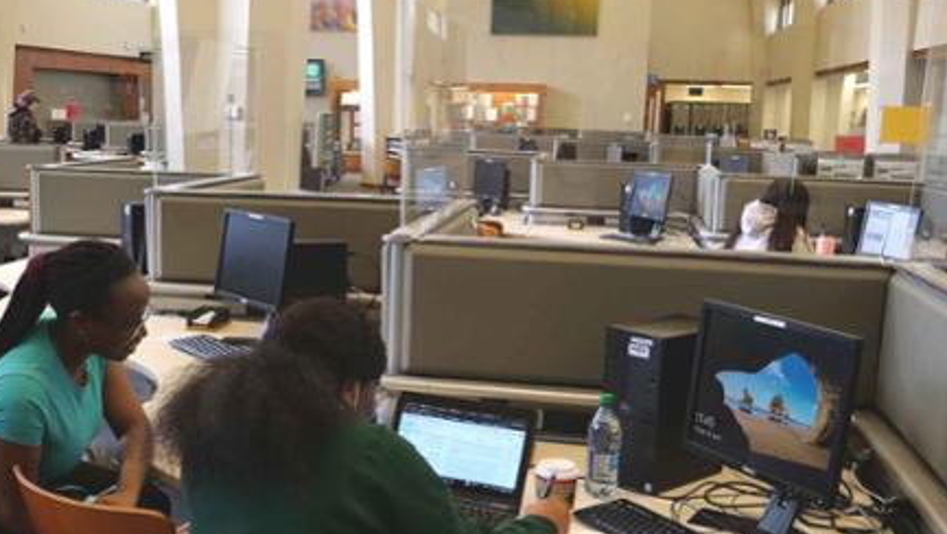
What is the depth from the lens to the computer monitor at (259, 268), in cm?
336.7
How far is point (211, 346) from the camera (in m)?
3.289
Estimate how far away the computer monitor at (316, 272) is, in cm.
330.1
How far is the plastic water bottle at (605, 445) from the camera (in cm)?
219.5
